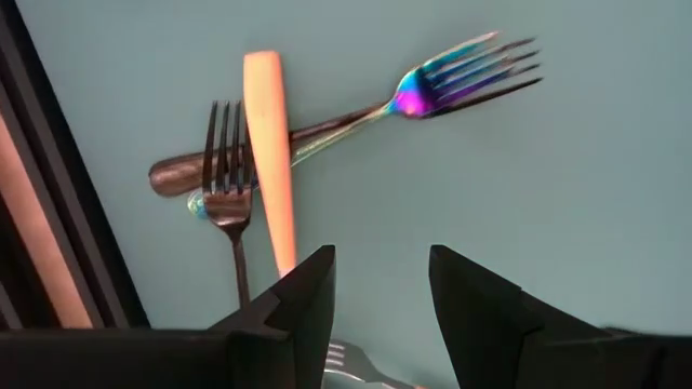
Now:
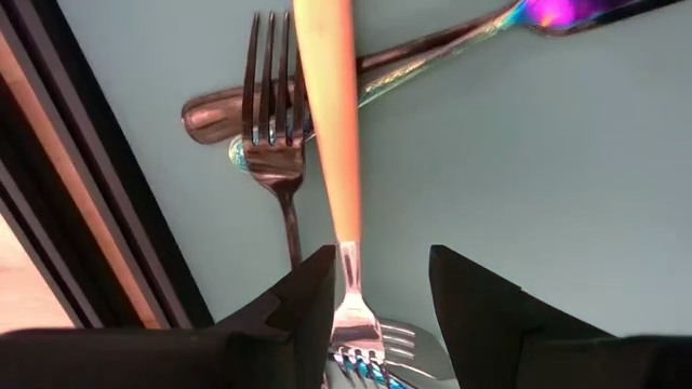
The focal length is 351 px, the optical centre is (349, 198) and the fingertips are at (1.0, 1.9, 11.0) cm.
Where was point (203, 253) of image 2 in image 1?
[156, 291]
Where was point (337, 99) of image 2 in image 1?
[276, 160]
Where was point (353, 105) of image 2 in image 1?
[287, 164]
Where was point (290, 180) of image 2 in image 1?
[240, 222]
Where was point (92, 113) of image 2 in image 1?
[70, 170]
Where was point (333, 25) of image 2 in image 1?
[272, 107]
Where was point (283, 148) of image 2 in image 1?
[235, 197]
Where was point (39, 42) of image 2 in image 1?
[28, 106]
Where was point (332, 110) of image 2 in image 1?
[272, 168]
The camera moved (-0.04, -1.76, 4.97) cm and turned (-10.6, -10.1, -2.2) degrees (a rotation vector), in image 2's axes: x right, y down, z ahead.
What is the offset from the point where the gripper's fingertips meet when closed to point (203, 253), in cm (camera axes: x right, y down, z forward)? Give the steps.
Same point in image 1: (156, 291)
Lens distortion: small
Without the rotation = (156, 291) rotated by (10.6, 10.1, 2.2) degrees = (232, 214)
Parallax in y = 214 − 253 = -39 px
Pixels from centre = 214 − 198 = 16 px
Depth = (focal length × move down − pixels from centre × move ahead) ÷ parallax = (351 × (-1.76) − 16 × 4.97) ÷ (-39) = (-617.76 − 79.52) ÷ (-39) = -697.28 ÷ (-39) = 17.9 cm
Right of the camera = (x − centre x) × depth ÷ focal length = (203 − 349) × 17.9 ÷ 351 = -7.4 cm
Down from the camera = (y − centre y) × depth ÷ focal length = (253 − 198) × 17.9 ÷ 351 = 2.8 cm
Offset = (right, down, depth) − fingertips = (-7.4, 2.8, 17.9) − (1.0, 1.9, 11.0) = (-8.4, 0.9, 6.9) cm
Would the fingertips close on that exact spot? no
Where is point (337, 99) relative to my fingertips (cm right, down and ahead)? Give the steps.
Same point in image 1: (276, 160)
Lens distortion: small
Without the rotation = (276, 160) rotated by (10.6, 10.1, 2.2) degrees = (340, 92)
Parallax in y = 92 − 99 = -7 px, too small to triangulate
Estimated depth ≈ 12.4 cm
Right of the camera = (x − centre x) × depth ÷ focal length = (337 − 349) × 12.4 ÷ 351 = -0.4 cm
Down from the camera = (y − centre y) × depth ÷ focal length = (99 − 198) × 12.4 ÷ 351 = -3.5 cm
Offset = (right, down, depth) − fingertips = (-0.4, -3.5, 12.4) − (1.0, 1.9, 11.0) = (-1.4, -5.4, 1.4) cm
Would the fingertips close on that exact spot? no
